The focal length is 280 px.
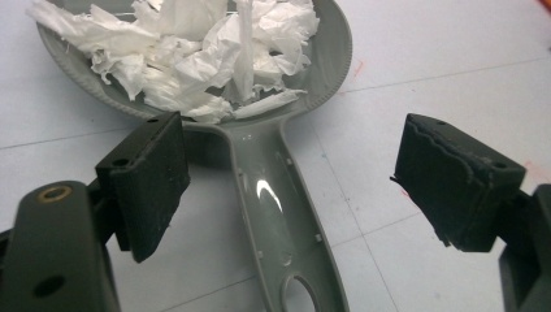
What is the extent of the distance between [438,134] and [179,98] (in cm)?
12.5

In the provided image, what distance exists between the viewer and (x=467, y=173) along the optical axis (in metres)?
0.07

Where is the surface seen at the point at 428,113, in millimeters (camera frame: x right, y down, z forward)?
(111, -31, 204)

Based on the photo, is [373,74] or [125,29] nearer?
[125,29]

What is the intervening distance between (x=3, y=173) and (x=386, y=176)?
196 millimetres

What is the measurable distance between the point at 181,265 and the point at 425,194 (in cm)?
10.4

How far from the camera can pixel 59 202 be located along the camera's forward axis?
0.06 metres

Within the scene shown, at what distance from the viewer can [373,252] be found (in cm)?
14.8

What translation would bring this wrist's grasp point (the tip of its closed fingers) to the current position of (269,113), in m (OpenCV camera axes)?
(-0.008, -0.020, 0.059)

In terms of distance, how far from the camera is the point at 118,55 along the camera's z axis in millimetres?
152

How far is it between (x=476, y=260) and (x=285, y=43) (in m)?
0.17

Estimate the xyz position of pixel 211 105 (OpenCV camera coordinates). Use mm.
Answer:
(-36, -28, 156)

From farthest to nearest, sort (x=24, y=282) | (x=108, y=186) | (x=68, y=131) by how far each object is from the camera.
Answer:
(x=68, y=131) > (x=108, y=186) > (x=24, y=282)

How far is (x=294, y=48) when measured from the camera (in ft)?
0.57

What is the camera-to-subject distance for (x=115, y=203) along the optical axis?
6.8 centimetres

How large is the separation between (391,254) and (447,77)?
0.527 ft

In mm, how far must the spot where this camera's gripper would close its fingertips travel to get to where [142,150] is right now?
53

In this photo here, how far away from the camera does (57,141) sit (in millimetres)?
140

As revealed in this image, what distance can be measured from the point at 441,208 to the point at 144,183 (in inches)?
3.23

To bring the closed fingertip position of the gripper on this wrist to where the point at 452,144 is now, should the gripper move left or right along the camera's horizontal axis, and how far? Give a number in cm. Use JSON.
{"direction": "right", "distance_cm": 4.5}

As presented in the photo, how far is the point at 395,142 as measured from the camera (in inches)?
7.29

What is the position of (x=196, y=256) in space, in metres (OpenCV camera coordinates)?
(-0.036, 0.046, 0.130)

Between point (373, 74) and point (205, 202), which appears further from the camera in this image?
point (373, 74)

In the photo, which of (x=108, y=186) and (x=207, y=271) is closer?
(x=108, y=186)

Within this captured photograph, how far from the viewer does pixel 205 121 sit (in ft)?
0.51

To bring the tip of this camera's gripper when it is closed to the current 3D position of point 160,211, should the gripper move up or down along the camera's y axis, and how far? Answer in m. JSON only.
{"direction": "down", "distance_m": 0.020}

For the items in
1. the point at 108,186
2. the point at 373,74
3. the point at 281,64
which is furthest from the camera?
the point at 373,74
